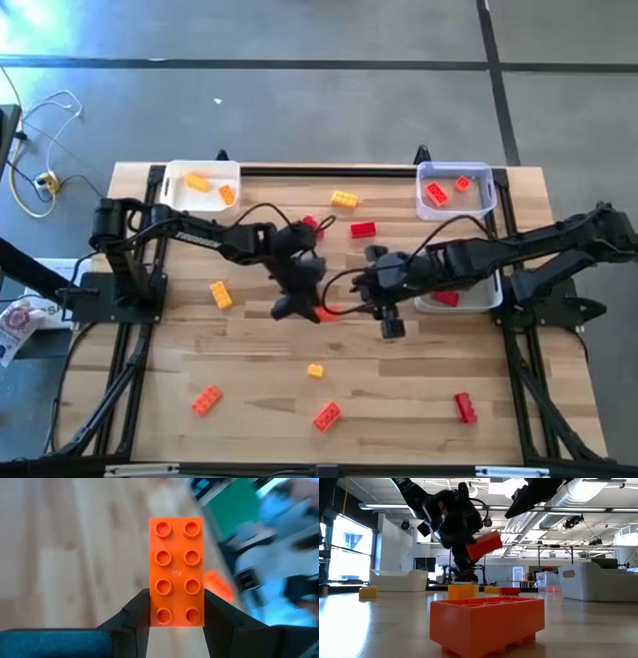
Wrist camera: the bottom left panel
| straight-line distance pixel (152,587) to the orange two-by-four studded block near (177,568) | 1.7 centimeters |
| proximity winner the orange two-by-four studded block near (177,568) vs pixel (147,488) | the orange two-by-four studded block near (177,568) |
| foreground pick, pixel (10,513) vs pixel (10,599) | pixel (10,599) |
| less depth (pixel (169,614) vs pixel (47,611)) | pixel (169,614) |
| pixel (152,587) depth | 8.9 centimeters |
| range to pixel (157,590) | 8.7 centimeters |
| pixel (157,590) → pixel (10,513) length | 17.8 centimeters |
